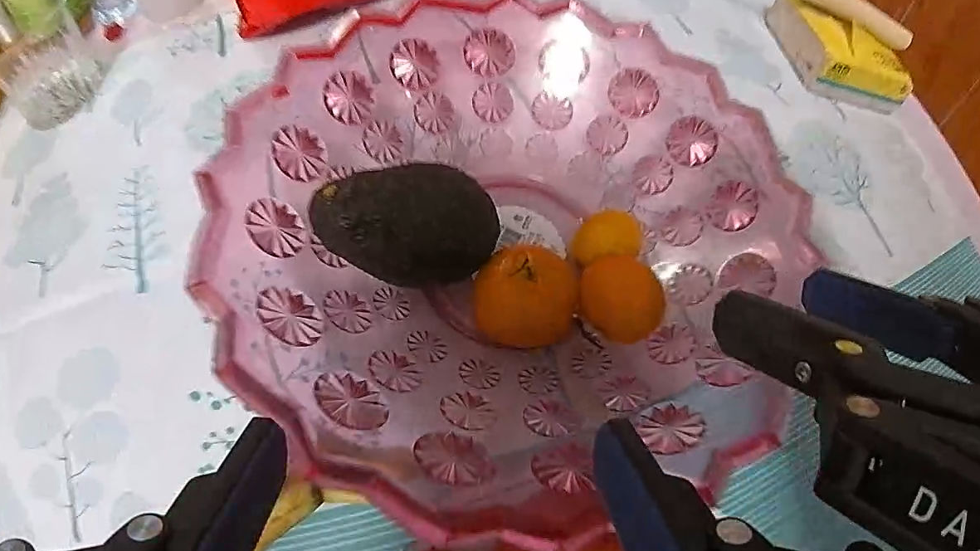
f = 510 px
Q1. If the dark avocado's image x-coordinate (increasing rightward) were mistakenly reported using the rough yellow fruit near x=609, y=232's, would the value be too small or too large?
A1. too large

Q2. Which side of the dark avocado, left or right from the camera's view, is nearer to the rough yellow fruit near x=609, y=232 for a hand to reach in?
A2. right

